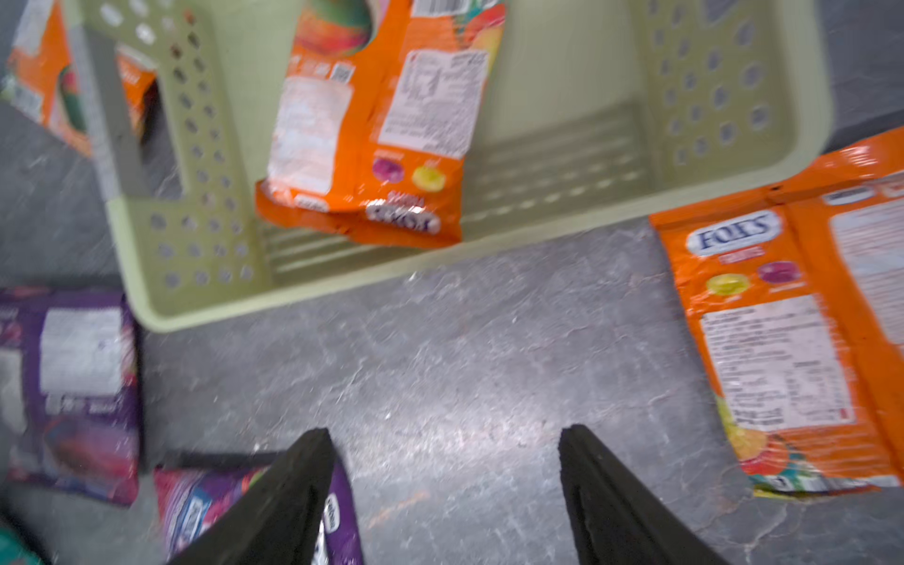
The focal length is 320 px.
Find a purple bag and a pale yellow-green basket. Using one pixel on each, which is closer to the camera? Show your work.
Purple bag: pixel (70, 405), depth: about 24.0 cm
Pale yellow-green basket: pixel (654, 104), depth: about 18.3 cm
Compare the depths: 18.3 < 24.0
Closer: pale yellow-green basket
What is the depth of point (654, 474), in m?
0.201
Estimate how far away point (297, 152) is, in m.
0.188
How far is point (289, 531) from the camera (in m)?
0.074
